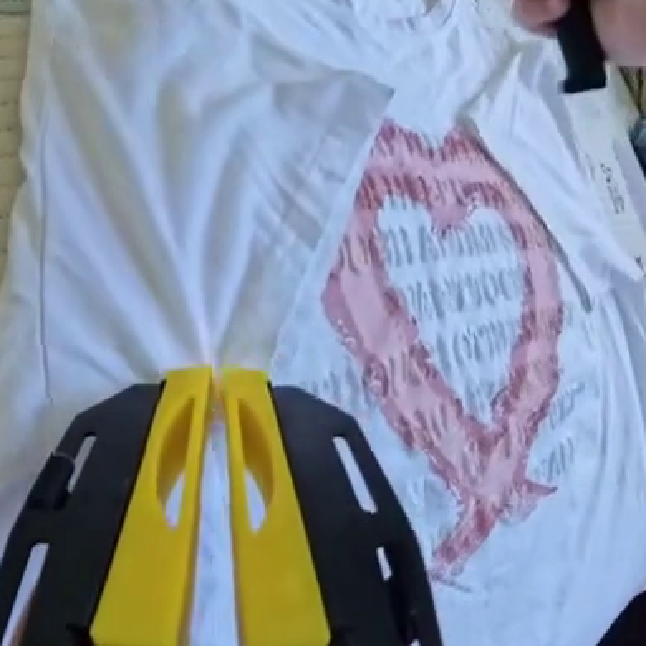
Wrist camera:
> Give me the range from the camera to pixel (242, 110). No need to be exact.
24 cm
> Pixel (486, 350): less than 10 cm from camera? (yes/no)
No
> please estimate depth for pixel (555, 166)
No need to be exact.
46 cm
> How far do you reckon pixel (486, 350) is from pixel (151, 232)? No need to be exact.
23 cm
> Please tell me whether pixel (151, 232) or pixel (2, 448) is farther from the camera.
Pixel (151, 232)
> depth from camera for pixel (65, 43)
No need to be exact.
19 cm
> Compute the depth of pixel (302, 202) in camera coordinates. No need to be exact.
24 cm
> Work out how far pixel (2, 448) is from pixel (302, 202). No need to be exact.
18 cm
